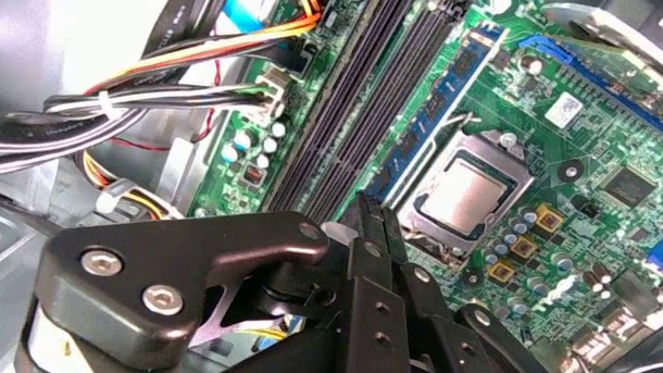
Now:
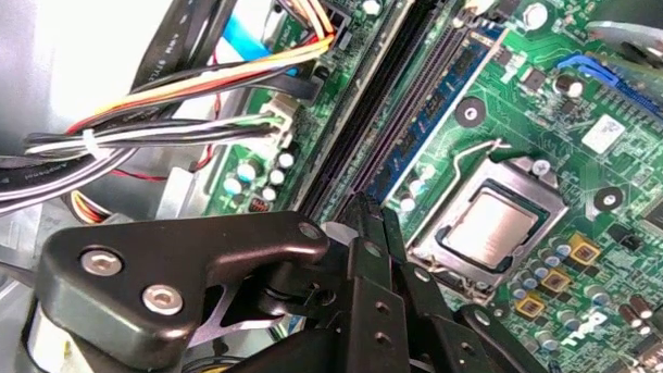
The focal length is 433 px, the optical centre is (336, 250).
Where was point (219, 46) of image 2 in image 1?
[219, 19]
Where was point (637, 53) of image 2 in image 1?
[582, 32]
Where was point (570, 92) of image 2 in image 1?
[531, 70]
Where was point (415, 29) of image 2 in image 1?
[394, 11]
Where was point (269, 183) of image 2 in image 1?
[262, 151]
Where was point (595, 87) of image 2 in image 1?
[555, 67]
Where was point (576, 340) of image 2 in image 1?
[545, 307]
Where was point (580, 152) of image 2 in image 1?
[544, 127]
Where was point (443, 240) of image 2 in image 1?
[422, 208]
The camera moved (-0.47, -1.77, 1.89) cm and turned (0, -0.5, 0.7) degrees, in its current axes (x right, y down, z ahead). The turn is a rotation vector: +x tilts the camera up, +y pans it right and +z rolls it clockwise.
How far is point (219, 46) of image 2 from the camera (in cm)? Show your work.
Match in image 1: (219, 19)
Lens distortion: small
Without the rotation = (219, 19) rotated by (0, 0.5, -0.7) degrees = (220, 21)
Parallax in y = 21 - 46 = -25 px
Pixels from centre = 21 - 250 = -229 px
Depth = (focal length * move down - pixels from centre * move ahead) / parallax = (433 * (-1.77) - (-229) * 1.89) / (-25) = (-766.41 - (-432.81)) / (-25) = -333.6 / (-25) = 13.3 cm
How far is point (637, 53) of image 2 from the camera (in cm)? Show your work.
Match in image 1: (582, 32)
Lens distortion: small
Without the rotation = (582, 32) rotated by (0, 0.5, -0.7) degrees = (584, 28)
Parallax in x = 584 - 637 = -53 px
Pixels from centre = 584 - 336 = 248 px
Depth = (focal length * move right - pixels from centre * move ahead) / parallax = (433 * (-0.47) - 248 * 1.89) / (-53) = (-203.51 - 468.72) / (-53) = -672.23 / (-53) = 12.7 cm
